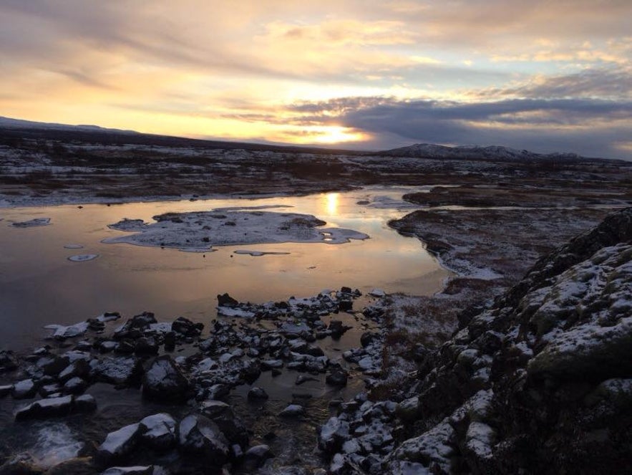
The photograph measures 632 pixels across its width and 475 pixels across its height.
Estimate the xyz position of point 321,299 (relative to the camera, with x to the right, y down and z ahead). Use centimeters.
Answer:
(28, 307, 2155)

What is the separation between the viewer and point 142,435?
10586mm

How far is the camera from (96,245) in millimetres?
32250

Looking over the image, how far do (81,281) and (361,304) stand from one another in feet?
49.0

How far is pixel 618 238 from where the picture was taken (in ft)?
36.2

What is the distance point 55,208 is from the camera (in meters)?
50.6

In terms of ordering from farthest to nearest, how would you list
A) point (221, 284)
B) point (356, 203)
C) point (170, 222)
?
point (356, 203)
point (170, 222)
point (221, 284)

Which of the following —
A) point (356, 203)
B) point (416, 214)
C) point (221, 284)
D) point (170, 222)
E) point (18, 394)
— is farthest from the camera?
point (356, 203)

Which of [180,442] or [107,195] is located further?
[107,195]

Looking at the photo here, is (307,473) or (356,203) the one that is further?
(356,203)

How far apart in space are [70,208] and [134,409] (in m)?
46.0

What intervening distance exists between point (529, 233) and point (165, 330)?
3758 cm

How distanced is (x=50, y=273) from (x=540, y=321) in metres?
25.3

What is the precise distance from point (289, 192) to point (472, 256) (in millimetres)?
47342

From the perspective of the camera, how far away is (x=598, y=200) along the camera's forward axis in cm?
7262

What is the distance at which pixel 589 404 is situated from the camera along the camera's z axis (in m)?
6.28

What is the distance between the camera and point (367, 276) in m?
27.0

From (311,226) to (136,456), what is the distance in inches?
1297

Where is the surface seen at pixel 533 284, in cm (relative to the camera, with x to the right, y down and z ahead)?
(561, 120, 1128)

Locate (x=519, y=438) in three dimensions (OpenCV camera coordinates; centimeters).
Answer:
(323, 318, 693)

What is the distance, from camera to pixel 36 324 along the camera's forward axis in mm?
17641

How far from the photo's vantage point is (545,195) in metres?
76.5

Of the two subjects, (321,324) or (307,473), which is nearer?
(307,473)
